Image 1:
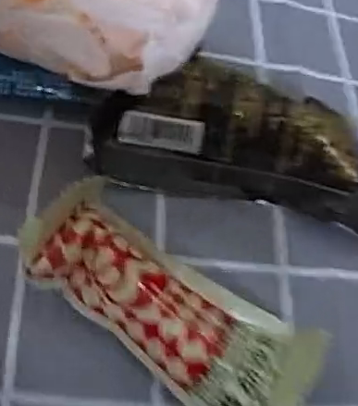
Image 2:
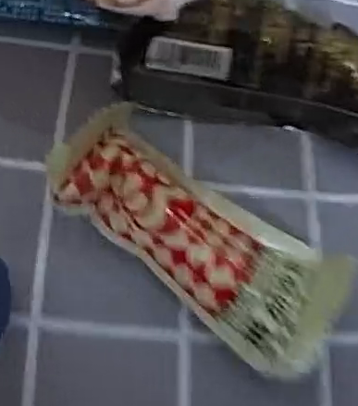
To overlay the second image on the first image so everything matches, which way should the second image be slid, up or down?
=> down
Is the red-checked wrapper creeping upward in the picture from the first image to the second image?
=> yes
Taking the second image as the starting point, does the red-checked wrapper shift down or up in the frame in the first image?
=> down
